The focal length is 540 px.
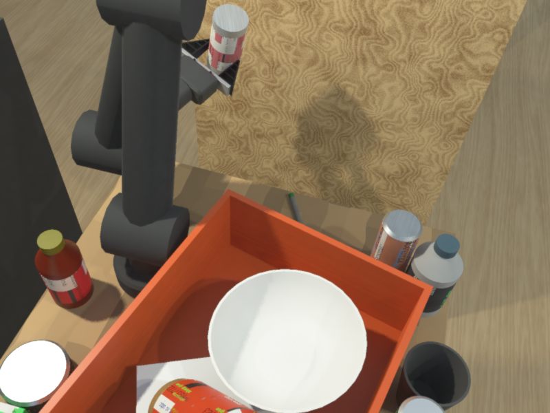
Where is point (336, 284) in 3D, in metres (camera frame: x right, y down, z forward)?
(0.086, 0.110, 0.758)

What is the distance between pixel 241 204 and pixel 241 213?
0.02m

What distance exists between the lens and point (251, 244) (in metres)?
0.80

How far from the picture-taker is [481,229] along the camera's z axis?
207.7 centimetres

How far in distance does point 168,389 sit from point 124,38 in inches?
14.83

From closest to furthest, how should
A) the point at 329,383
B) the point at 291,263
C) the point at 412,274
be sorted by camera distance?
the point at 329,383 < the point at 412,274 < the point at 291,263

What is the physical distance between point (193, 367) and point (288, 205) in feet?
1.08

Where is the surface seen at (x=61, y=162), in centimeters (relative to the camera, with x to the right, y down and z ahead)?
(-86.0, -17.9, 217.3)

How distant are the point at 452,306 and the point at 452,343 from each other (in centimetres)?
14.0

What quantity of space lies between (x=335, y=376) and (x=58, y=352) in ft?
1.13

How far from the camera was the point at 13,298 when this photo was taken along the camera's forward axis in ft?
3.40

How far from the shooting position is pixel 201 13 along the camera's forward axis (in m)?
0.60

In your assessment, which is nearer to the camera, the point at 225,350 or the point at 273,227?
the point at 225,350

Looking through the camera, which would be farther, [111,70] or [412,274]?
[412,274]

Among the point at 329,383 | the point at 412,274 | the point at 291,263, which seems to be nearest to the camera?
the point at 329,383

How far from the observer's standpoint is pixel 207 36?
1.07 meters

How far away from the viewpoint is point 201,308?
760 mm

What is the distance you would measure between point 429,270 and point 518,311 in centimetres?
135.0

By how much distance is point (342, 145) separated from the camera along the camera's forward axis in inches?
46.80

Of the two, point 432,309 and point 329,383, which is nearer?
point 329,383

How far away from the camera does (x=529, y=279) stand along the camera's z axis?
6.377ft

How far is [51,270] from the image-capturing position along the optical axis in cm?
68.1

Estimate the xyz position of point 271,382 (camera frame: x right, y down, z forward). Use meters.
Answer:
(-0.004, 0.209, 0.641)
